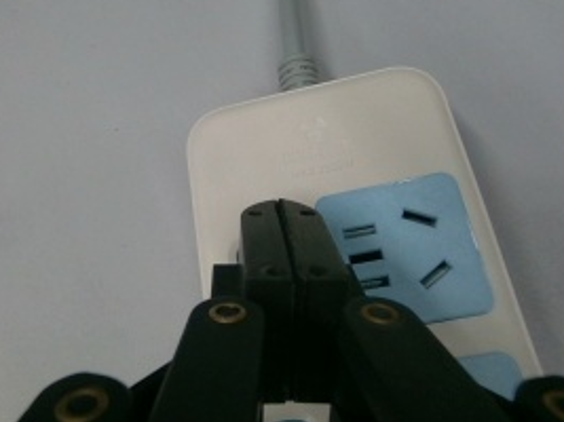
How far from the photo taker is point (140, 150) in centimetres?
16.1

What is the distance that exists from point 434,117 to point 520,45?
59 millimetres

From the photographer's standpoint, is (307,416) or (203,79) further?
(203,79)

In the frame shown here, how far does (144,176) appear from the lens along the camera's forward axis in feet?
0.516

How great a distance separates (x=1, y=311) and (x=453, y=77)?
171 millimetres

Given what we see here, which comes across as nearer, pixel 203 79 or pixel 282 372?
pixel 282 372

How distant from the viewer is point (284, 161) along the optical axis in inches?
4.80

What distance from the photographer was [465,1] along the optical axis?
0.163 meters

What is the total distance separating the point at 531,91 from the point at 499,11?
3.1 cm

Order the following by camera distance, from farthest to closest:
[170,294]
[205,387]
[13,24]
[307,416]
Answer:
[13,24] → [170,294] → [307,416] → [205,387]

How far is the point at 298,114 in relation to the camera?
0.126 meters

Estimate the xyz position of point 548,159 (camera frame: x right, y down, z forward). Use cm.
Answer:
(7.8, -1.5, 14.5)

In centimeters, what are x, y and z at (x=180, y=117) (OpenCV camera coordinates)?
(-3.7, -3.4, 16.3)

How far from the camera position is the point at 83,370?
14.0 cm

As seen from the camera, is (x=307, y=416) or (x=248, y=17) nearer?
(x=307, y=416)

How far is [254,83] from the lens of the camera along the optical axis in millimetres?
163

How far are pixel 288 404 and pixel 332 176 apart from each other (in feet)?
0.181

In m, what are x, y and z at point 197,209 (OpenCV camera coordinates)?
(-0.023, 0.000, 0.121)

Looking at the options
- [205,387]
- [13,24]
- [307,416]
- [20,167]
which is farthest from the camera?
[13,24]

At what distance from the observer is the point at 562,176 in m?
0.143

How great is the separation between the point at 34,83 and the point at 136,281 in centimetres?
9.6

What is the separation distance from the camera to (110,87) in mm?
170

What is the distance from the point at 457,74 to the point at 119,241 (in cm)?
12.5
